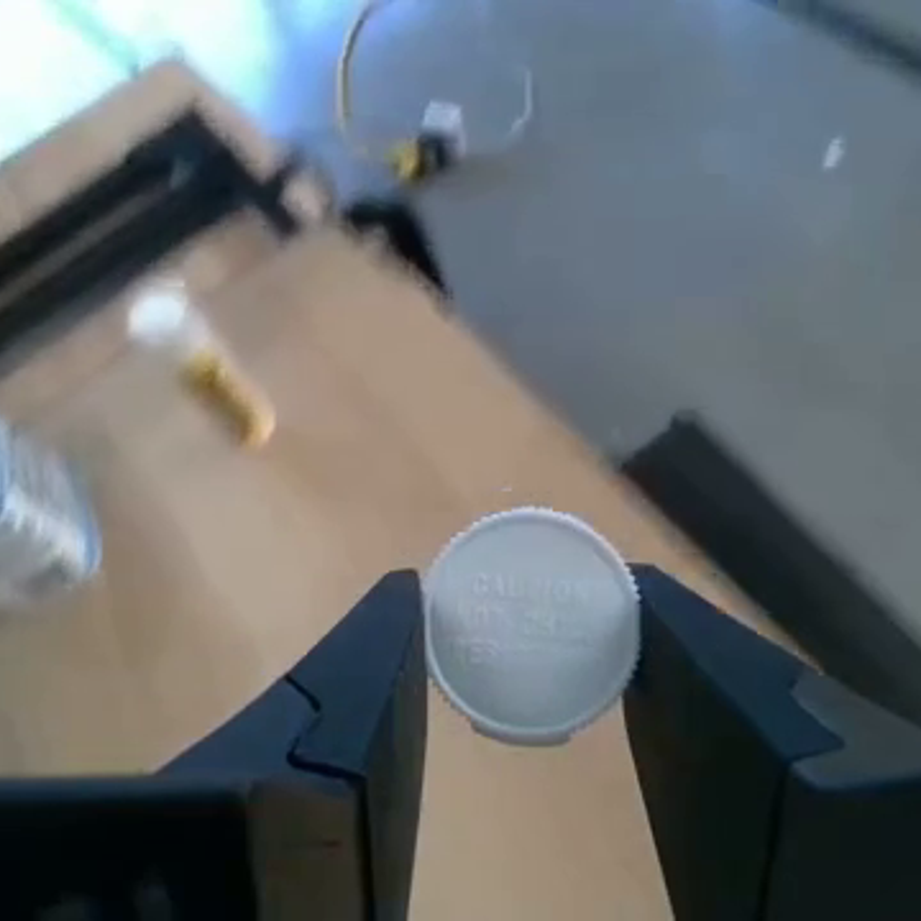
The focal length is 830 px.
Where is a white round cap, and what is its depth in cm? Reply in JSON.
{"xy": [528, 584], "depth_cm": 9.7}
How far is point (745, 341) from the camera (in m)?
1.376
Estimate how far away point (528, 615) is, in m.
0.096
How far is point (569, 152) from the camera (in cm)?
162.4
